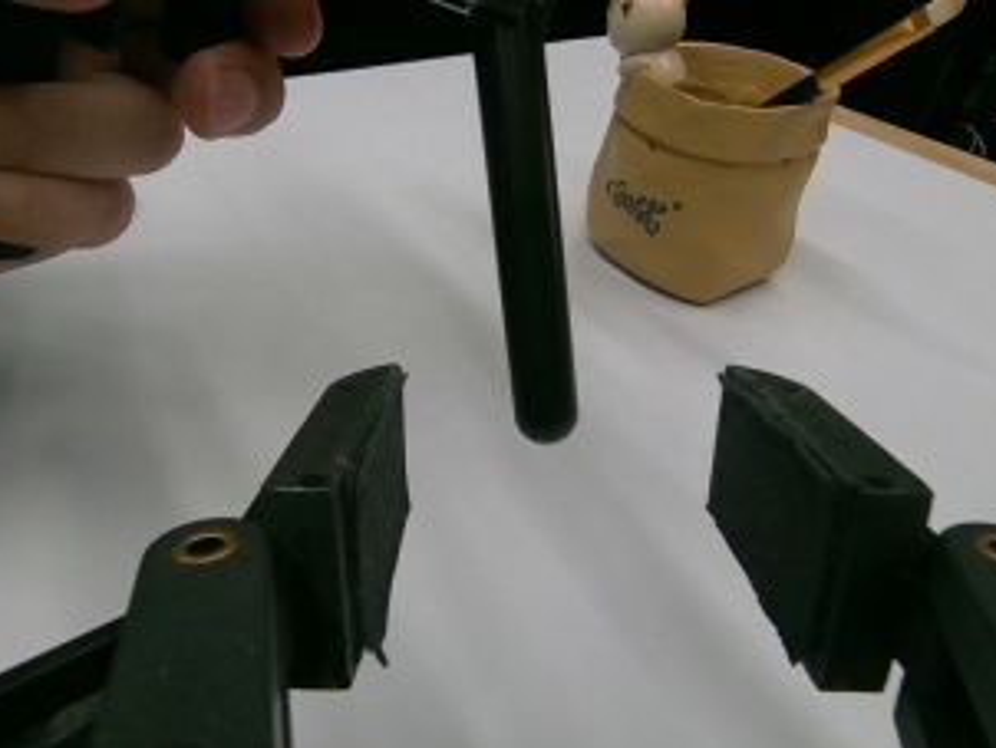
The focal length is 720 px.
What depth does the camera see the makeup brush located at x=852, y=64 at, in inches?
8.6 in
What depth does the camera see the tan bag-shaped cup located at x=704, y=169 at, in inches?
9.8 in
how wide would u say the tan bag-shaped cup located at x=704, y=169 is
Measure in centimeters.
7.5 cm
